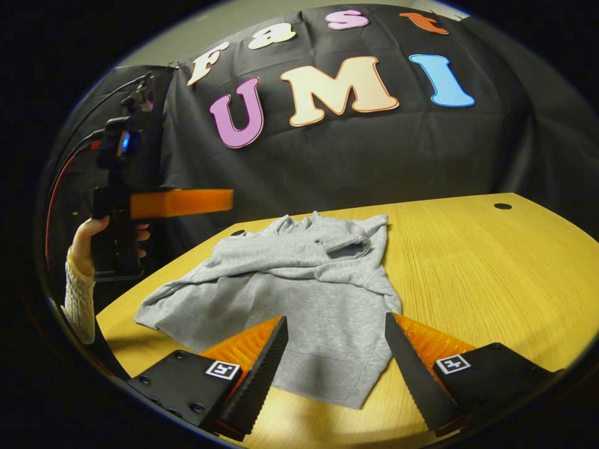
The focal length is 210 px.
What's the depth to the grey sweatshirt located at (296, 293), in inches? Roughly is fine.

Roughly 12in.

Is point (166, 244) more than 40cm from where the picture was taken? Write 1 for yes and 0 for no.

1

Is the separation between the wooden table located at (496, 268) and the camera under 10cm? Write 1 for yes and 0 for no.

0

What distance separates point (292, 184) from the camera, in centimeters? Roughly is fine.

Roughly 75cm.

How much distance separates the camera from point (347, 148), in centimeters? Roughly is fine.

Roughly 62cm.

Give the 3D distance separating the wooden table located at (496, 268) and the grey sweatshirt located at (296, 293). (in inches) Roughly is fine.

Roughly 12in.

